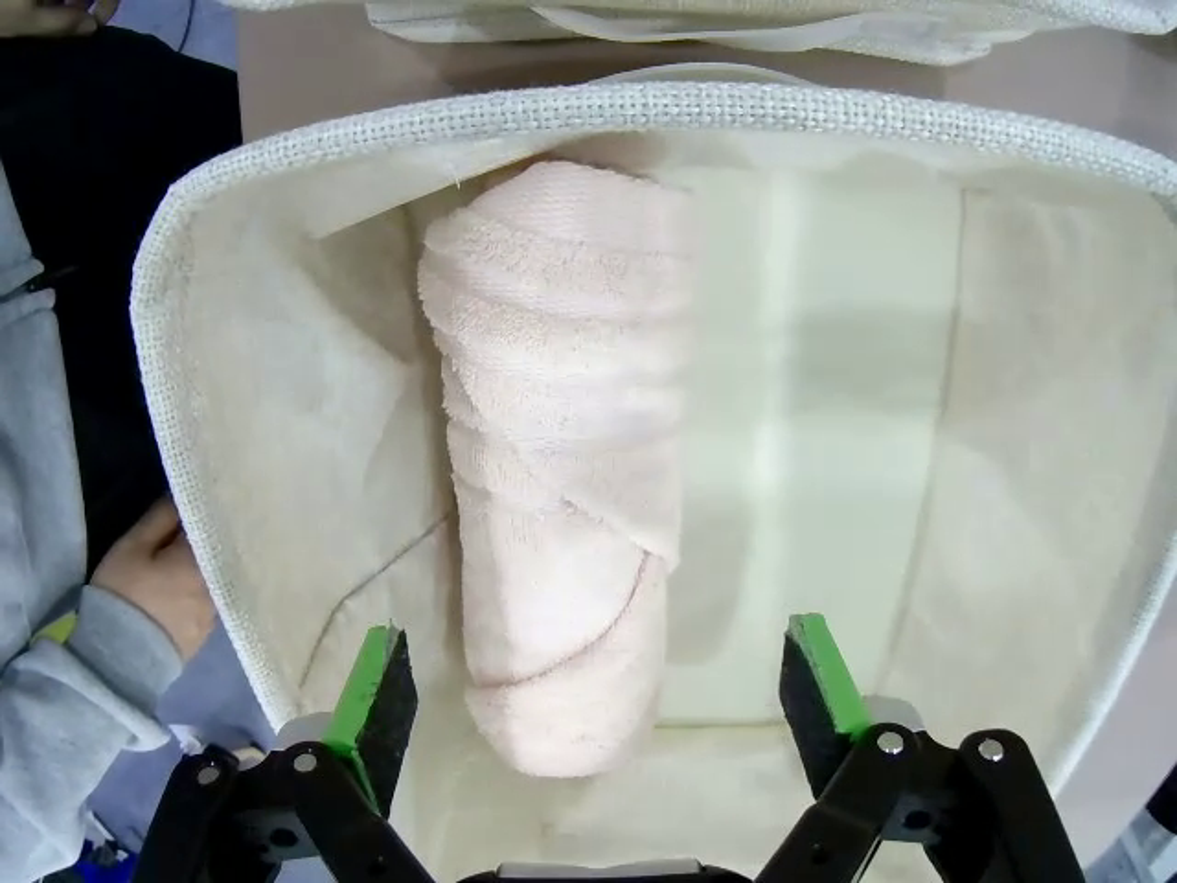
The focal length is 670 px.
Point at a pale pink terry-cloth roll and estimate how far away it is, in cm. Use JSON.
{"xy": [554, 280], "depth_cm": 15.8}
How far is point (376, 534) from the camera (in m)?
0.20
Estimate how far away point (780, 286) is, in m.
0.22
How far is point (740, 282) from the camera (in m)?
0.22
